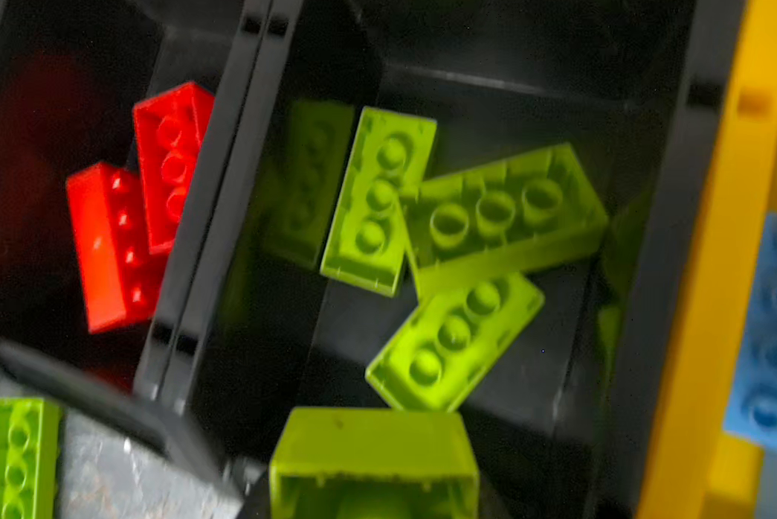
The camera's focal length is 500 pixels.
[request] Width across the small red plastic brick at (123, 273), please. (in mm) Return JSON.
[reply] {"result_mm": 29}
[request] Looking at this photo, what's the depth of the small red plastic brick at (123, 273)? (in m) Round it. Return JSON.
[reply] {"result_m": 0.21}
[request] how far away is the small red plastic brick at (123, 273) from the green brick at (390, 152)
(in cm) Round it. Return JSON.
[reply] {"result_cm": 12}
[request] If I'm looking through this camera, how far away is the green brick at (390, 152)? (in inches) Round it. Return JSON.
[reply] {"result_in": 8}
